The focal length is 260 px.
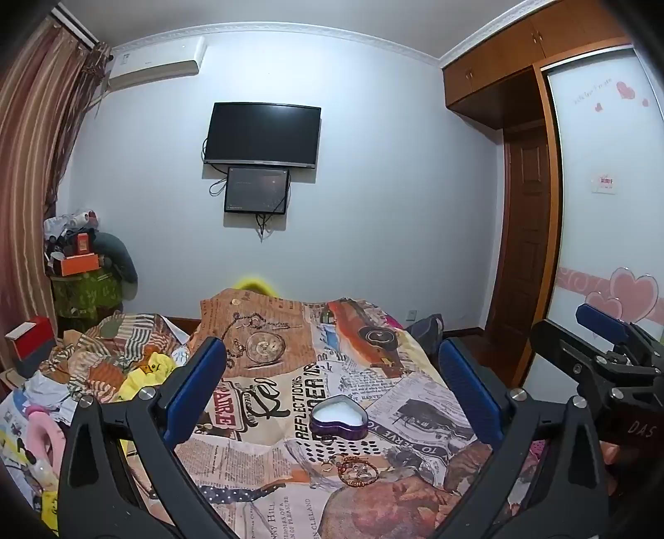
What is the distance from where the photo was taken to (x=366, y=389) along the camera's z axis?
1.699 feet

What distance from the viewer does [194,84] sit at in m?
1.279

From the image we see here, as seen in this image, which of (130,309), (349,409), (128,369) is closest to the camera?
(349,409)

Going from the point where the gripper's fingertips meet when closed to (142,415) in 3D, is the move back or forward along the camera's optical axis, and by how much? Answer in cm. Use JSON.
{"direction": "back", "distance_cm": 8.0}

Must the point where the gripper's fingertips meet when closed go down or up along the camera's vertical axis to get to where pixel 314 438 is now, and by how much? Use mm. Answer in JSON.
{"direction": "down", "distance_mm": 250}

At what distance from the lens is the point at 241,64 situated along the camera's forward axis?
1325mm

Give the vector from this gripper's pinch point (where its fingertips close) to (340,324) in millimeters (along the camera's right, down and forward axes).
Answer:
(33, 193, 875)

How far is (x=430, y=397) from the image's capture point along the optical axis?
0.469m

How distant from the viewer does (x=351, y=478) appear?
25.8cm

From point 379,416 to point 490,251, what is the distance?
218.4 centimetres

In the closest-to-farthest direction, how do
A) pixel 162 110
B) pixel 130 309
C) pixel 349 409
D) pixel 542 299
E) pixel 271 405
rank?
1. pixel 349 409
2. pixel 271 405
3. pixel 542 299
4. pixel 162 110
5. pixel 130 309

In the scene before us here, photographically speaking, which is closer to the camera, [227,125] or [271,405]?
[271,405]

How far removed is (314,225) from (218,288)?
30.72 inches

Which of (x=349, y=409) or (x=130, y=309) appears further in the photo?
(x=130, y=309)

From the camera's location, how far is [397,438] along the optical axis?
35.7cm

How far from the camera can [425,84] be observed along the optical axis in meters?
1.638

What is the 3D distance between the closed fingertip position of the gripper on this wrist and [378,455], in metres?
0.327

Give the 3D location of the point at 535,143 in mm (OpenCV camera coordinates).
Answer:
(1700, -1042, 1440)

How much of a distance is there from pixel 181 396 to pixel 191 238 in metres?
1.699

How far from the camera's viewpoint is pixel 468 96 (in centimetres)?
141.7

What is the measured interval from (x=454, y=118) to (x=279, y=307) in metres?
2.061

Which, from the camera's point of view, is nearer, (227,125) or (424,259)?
(227,125)

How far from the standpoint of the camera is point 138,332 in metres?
0.874

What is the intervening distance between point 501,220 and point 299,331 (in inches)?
82.47

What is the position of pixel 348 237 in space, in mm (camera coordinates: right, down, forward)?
(110, -204, 1737)

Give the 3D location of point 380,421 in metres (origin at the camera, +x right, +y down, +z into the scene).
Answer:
(0.089, 0.288, 0.406)

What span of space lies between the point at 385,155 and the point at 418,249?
746 mm
